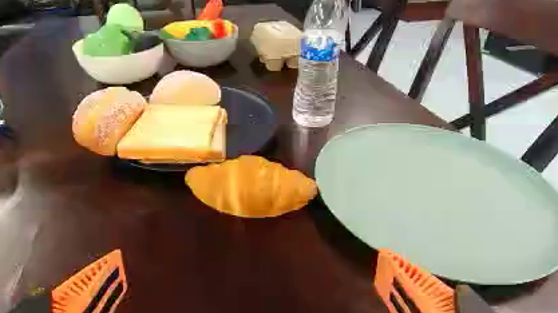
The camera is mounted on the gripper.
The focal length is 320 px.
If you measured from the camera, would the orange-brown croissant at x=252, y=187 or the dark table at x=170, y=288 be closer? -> The dark table is closer to the camera.
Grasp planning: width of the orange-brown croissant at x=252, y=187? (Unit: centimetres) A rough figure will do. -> It's about 6 centimetres across.
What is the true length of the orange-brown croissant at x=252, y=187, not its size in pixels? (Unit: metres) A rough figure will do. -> About 0.14 metres.
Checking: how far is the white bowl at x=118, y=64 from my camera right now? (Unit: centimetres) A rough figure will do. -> Estimated at 55 centimetres.
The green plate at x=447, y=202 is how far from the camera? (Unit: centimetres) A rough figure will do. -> 34 centimetres.
